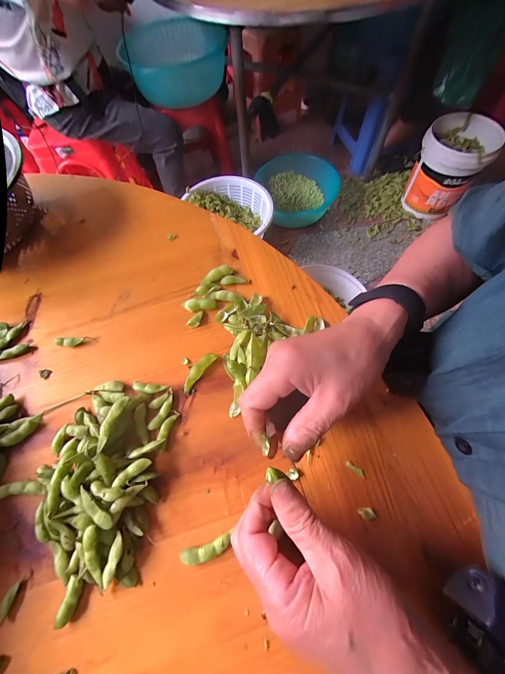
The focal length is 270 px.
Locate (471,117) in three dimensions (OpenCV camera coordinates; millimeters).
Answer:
(1104, -1102, 1347)

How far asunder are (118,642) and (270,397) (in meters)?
0.23

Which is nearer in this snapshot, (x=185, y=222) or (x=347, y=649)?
(x=347, y=649)

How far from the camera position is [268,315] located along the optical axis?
0.31 m

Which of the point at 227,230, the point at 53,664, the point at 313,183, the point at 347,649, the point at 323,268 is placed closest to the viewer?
the point at 347,649

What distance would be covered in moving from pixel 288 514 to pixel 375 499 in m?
0.11

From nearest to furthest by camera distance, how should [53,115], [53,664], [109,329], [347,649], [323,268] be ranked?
[347,649], [53,664], [109,329], [323,268], [53,115]

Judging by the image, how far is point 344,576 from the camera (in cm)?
14.8

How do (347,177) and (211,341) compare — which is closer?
(211,341)

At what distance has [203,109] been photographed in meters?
1.14

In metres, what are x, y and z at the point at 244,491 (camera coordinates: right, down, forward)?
(-0.007, 0.140, 0.244)

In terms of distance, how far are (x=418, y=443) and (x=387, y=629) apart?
159mm

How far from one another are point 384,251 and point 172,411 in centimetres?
139.4

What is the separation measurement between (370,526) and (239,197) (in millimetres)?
1343

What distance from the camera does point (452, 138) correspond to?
1348 mm

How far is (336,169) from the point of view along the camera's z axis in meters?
1.55

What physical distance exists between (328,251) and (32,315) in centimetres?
125.3

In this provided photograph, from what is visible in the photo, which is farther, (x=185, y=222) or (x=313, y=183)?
(x=313, y=183)

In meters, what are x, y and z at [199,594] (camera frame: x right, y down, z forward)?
(-0.043, 0.208, 0.216)

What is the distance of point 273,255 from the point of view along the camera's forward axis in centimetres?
35.1

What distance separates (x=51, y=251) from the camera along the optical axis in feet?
1.24

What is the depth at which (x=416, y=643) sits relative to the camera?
13.5 cm

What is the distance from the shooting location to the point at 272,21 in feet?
2.53
